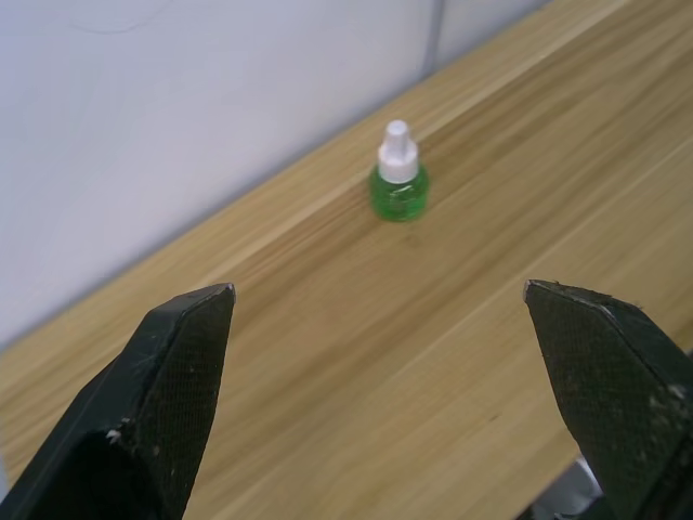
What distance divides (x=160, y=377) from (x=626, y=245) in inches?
14.20

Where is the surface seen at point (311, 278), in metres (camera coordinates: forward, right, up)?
(0.343, -0.027, -0.017)

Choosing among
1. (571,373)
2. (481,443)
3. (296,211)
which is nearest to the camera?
(571,373)

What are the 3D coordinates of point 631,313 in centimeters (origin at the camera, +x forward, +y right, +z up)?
(7.3, 5.0, -1.0)

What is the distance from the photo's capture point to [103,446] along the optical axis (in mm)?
55

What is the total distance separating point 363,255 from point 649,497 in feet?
0.947

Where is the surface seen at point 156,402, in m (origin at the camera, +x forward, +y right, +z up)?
(0.061, -0.027, -0.021)

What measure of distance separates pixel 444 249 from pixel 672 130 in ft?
0.766

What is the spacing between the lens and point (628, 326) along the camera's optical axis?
0.229 feet

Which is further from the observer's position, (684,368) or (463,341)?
(463,341)

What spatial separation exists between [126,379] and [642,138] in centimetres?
44.1

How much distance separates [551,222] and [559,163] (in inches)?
2.47

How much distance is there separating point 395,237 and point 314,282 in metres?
0.076

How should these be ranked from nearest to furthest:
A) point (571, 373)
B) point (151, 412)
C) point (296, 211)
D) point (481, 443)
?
1. point (151, 412)
2. point (571, 373)
3. point (481, 443)
4. point (296, 211)

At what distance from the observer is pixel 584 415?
3.09 inches

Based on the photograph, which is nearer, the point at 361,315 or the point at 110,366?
the point at 110,366

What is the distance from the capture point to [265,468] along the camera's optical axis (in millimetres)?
281

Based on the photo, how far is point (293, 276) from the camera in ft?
1.136

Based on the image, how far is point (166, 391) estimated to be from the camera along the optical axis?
0.210 ft

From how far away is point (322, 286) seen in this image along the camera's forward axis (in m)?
0.338

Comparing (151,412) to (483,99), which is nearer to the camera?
(151,412)

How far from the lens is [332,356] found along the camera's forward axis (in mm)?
312

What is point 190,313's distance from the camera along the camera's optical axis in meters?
0.077
